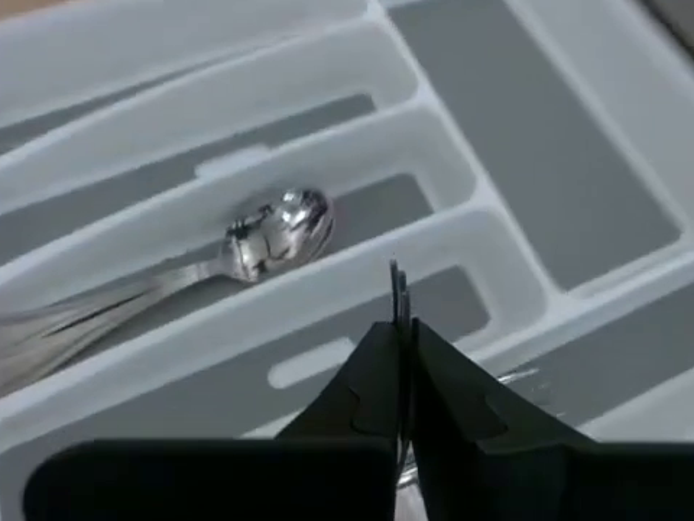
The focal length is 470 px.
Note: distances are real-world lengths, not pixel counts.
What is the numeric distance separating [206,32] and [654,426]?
12.02 inches

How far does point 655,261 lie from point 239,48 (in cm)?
26.1

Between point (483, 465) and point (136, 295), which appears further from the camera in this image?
point (136, 295)

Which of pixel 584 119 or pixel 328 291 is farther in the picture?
pixel 584 119

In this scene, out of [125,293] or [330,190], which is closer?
[125,293]

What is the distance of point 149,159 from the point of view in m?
0.255

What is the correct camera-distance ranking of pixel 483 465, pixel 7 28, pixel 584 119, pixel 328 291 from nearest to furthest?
1. pixel 483 465
2. pixel 328 291
3. pixel 7 28
4. pixel 584 119

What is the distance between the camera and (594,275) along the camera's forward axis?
0.235 m

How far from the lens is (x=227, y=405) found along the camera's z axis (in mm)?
209

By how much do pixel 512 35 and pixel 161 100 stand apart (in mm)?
215

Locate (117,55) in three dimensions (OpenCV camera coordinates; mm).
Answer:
(-128, -114, 261)

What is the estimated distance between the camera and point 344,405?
0.219ft

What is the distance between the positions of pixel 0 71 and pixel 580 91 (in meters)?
0.322

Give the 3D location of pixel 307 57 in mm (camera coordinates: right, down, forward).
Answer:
(-21, -107, 246)

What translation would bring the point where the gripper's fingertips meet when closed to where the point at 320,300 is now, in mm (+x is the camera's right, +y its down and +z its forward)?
(-23, -1, 105)

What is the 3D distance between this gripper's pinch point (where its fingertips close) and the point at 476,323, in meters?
0.128

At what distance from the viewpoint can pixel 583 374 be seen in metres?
0.218

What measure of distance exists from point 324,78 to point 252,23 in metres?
0.059

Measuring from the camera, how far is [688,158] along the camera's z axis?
0.236m

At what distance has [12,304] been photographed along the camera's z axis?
0.712ft

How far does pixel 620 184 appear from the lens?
255 millimetres

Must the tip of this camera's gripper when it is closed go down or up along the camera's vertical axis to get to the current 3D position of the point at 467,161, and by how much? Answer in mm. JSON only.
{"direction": "up", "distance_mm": 64}

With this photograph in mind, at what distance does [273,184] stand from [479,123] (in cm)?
12.6

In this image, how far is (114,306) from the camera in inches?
8.61

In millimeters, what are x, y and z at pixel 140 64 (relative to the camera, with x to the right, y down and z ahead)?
(-119, -113, 269)

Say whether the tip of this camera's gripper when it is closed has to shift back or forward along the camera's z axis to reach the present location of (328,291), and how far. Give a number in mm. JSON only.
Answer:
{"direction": "forward", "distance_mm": 102}

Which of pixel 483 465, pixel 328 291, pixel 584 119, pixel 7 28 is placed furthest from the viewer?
pixel 584 119
